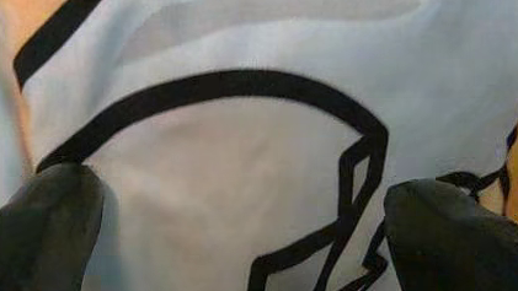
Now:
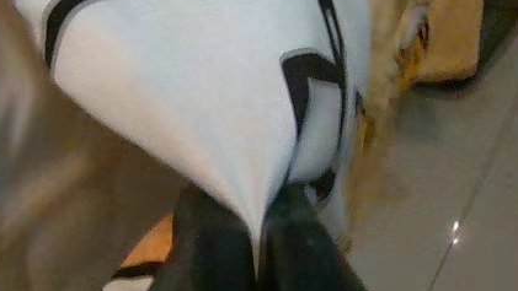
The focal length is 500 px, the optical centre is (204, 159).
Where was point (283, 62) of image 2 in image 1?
moved
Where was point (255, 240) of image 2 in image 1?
moved
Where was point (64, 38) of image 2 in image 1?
moved
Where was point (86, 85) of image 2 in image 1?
moved
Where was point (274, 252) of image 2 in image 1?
on the gripper
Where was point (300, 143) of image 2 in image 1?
moved
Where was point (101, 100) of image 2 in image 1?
moved
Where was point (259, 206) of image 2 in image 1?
moved
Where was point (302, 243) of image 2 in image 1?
on the gripper
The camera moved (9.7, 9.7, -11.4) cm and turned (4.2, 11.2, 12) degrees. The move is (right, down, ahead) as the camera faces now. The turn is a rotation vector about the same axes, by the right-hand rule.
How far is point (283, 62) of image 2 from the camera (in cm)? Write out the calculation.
In image 1: it moved, so can't triangulate
Estimated depth ≈ 9.2 cm
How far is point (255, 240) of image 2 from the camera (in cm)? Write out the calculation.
In image 1: it moved, so can't triangulate
Estimated depth ≈ 7.6 cm
